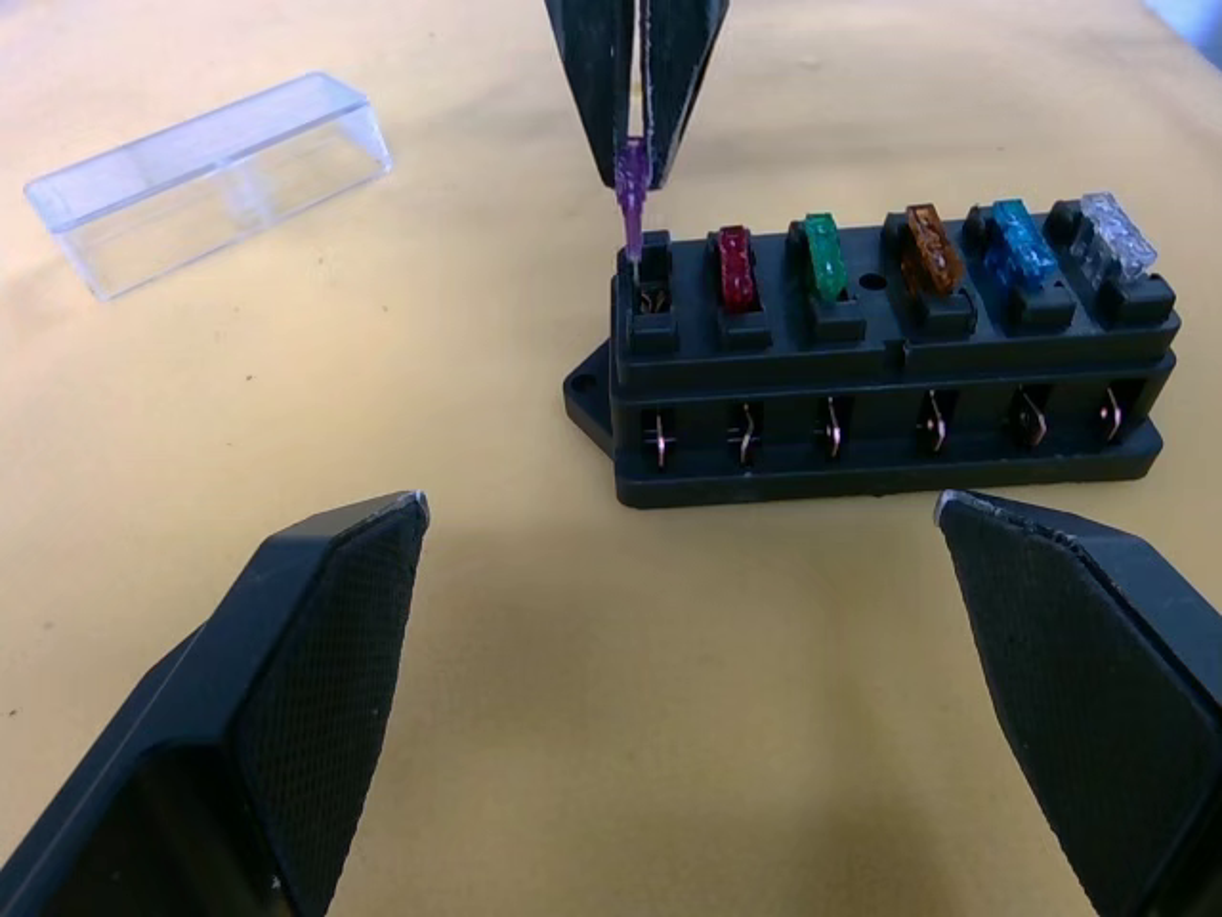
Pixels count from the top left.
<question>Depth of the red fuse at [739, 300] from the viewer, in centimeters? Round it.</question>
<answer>Estimated at 13 cm.</answer>
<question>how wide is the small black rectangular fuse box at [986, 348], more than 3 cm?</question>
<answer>yes</answer>
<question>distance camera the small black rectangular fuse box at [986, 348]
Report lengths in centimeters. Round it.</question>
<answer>Depth: 12 cm.</answer>
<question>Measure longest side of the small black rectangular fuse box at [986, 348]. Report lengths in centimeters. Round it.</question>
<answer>Around 10 cm, longest side.</answer>
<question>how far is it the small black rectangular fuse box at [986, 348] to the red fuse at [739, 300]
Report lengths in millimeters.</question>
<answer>About 41 mm, straight-line.</answer>
